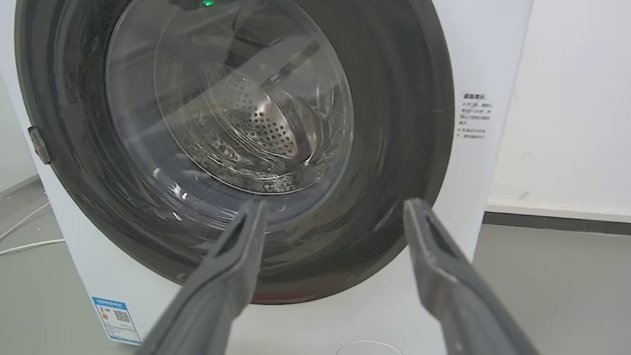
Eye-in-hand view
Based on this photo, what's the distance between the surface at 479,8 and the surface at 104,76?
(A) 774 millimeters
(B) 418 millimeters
B

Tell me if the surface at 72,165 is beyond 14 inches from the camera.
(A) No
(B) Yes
B

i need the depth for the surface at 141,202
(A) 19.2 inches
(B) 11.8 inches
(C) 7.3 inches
A

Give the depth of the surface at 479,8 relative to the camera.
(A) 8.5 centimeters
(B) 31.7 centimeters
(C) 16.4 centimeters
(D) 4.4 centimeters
B

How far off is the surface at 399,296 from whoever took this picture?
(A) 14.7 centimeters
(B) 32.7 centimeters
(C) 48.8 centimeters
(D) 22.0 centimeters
C

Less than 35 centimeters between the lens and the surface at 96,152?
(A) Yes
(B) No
B

